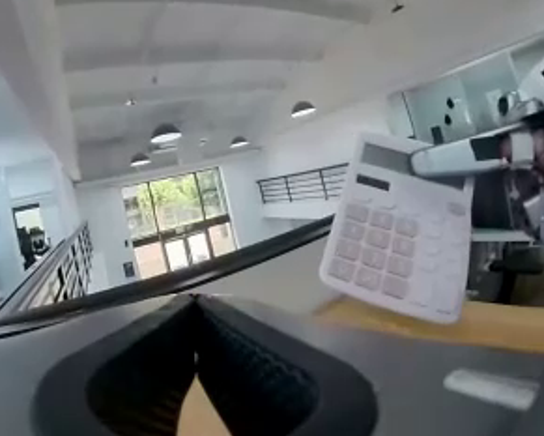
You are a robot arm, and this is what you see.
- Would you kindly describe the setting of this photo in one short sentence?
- It is a bright indoor space with white walls, a high ceiling, railings and a tall window.
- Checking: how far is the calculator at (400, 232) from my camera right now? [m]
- Its depth is about 0.24 m.
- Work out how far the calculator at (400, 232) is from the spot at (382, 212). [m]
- Approximately 0.02 m.
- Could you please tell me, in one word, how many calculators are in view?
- One
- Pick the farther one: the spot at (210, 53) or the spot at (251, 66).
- The spot at (251, 66) sits farther back.
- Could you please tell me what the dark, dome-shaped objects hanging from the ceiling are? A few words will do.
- Hanging ceiling lamps
